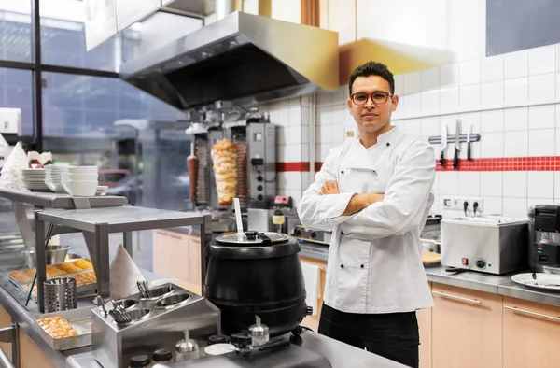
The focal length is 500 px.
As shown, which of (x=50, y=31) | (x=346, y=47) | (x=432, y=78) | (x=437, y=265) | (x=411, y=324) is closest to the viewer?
(x=411, y=324)

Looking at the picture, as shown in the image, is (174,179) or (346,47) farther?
(174,179)

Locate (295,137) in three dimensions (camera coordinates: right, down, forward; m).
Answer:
(0.15, -0.44, 4.75)

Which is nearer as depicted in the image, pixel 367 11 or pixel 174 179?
pixel 367 11

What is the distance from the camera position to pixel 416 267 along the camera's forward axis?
2.00 m

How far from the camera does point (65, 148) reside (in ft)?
17.4

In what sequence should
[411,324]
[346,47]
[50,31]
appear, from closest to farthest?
[411,324]
[346,47]
[50,31]

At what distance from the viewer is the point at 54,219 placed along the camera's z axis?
6.00ft

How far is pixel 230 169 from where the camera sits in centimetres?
484

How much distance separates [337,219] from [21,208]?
1.97m

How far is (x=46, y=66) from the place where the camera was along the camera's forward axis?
203 inches

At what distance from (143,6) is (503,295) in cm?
235

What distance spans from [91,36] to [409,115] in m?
2.30

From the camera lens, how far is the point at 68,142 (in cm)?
531

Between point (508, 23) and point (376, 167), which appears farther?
point (508, 23)

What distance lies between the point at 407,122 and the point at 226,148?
1802mm

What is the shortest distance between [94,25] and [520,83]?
8.72 feet

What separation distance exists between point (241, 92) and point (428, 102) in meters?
2.23

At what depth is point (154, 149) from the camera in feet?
19.6

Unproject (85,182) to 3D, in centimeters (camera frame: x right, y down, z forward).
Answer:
(-83, -1, 212)

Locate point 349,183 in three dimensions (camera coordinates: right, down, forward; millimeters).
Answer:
(300, -2, 2152)

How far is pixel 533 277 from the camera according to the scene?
2.56 metres

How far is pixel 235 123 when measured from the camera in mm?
4953
